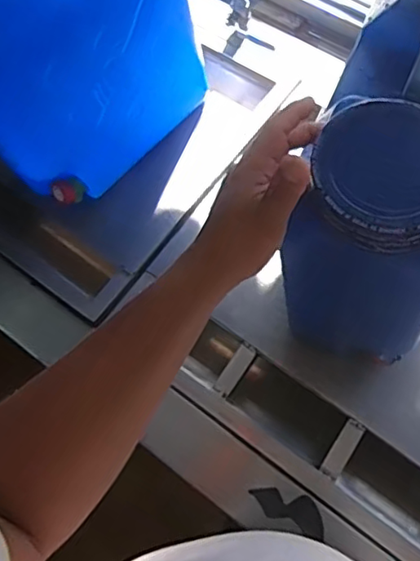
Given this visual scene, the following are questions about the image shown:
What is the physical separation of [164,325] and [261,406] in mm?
493

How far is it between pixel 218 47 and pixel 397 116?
0.71 metres

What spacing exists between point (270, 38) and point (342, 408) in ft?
2.21

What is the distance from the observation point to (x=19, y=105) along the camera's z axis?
0.72 meters

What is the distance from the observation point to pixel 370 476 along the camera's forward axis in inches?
32.04

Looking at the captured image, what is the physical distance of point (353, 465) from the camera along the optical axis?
32.43 inches

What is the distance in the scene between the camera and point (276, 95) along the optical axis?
1.07m

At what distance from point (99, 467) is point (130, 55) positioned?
54.6cm

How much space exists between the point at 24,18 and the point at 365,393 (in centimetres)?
64.6

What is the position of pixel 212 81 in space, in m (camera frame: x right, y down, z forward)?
(0.007, -0.396, 1.115)

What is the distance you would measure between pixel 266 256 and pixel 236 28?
0.78 m

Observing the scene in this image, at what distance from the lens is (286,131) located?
42.4 cm

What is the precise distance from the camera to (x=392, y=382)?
82.3 centimetres

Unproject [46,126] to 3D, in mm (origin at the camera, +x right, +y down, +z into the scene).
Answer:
(-212, -208, 783)

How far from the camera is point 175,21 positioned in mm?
800

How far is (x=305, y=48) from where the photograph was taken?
107.2 centimetres

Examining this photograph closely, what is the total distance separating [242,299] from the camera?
88.4cm

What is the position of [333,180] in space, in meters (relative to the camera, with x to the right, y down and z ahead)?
(0.094, -0.078, 0.430)
